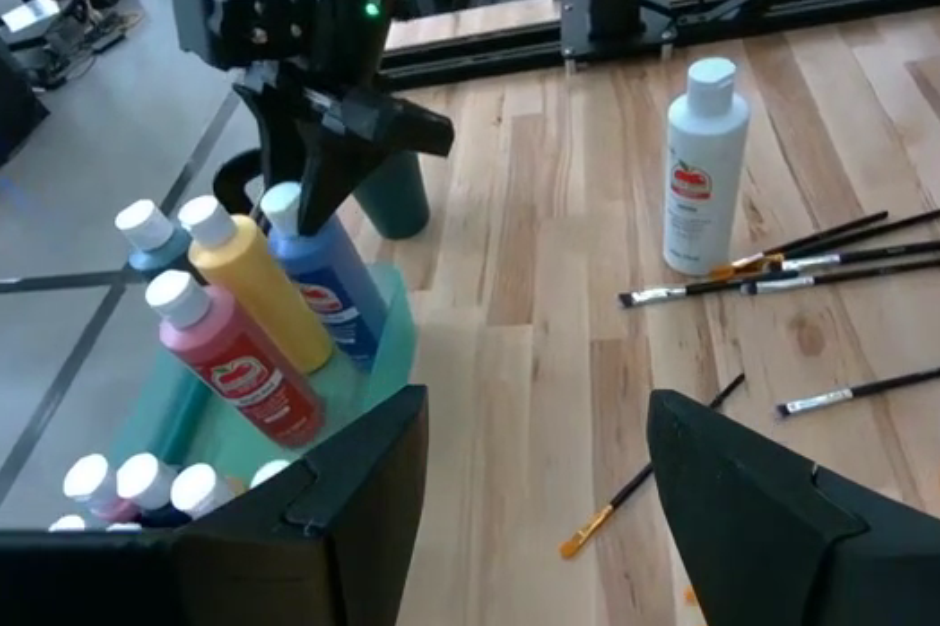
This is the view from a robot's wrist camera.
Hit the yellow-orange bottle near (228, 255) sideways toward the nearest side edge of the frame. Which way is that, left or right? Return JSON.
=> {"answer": "left"}
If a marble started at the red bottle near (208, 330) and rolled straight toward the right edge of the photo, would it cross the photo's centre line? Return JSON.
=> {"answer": "yes"}
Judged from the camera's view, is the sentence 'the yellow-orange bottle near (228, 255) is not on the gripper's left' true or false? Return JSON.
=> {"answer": "false"}
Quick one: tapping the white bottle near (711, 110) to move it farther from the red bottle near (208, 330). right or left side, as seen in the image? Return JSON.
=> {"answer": "left"}
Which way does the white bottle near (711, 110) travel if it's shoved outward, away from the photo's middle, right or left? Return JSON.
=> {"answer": "right"}
